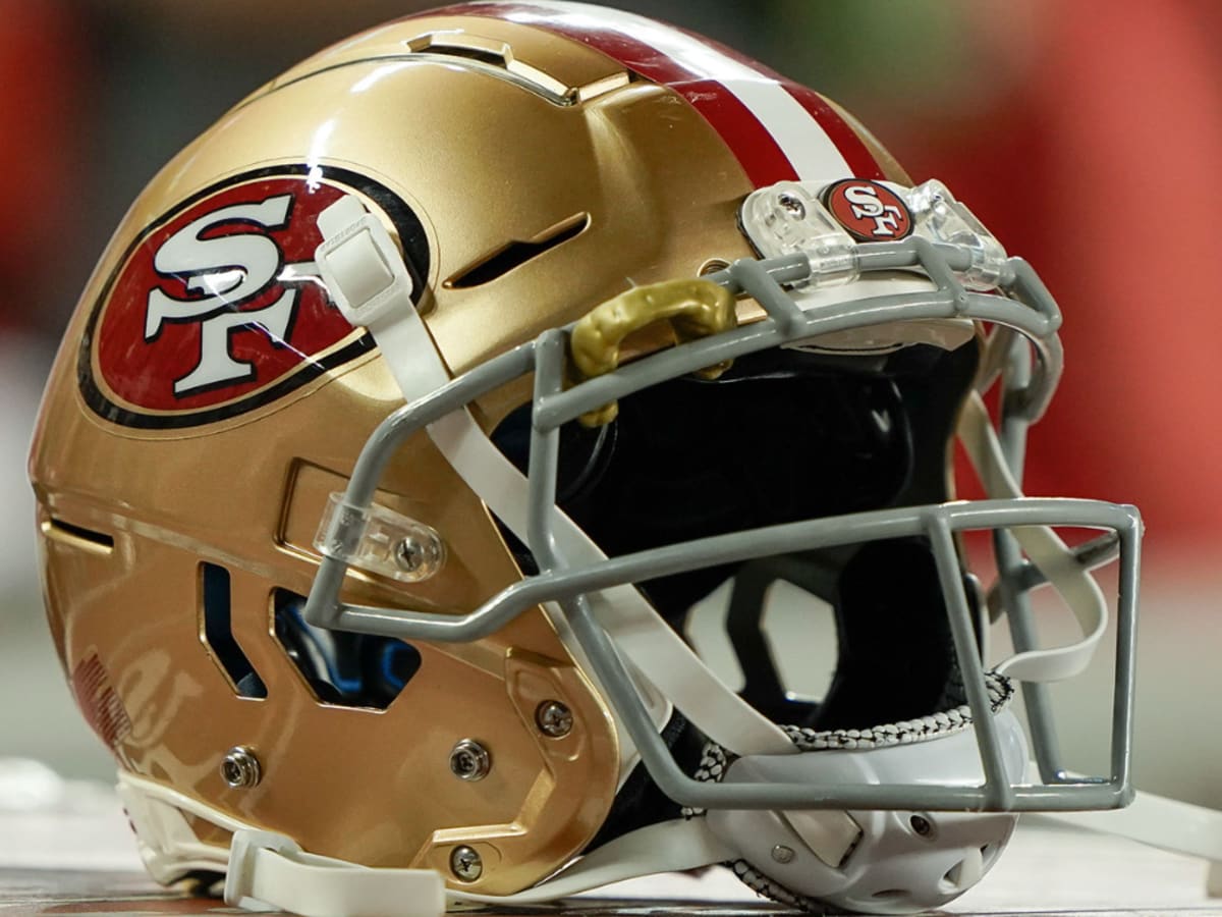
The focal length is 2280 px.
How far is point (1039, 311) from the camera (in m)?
0.677
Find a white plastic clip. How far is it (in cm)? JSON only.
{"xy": [360, 264], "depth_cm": 64.4}
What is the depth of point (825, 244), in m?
0.634
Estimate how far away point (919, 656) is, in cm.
75.3
